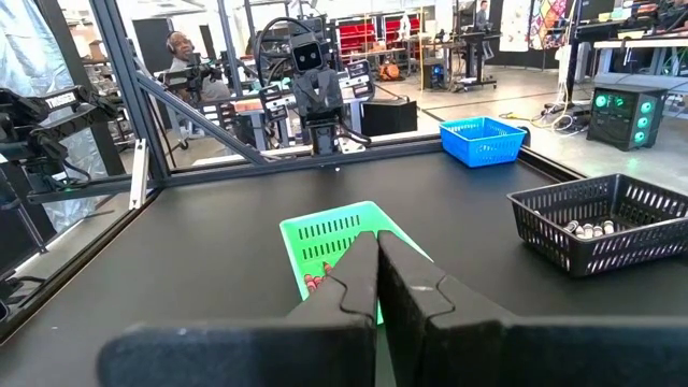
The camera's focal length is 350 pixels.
What's the straight distance from the surface at (x=589, y=69) over to the surface at (x=503, y=19)? 1.46 metres.
Compare the surface at (x=220, y=168) with the surface at (x=589, y=69): which one is closer to the camera? The surface at (x=220, y=168).
What is the distance between the surface at (x=220, y=168) and the surface at (x=331, y=159), measured point to point? 0.24 metres.
Farther one, the surface at (x=90, y=366) or the surface at (x=331, y=159)? The surface at (x=331, y=159).
hey which is further back, the surface at (x=110, y=142) or the surface at (x=180, y=44) The surface at (x=110, y=142).
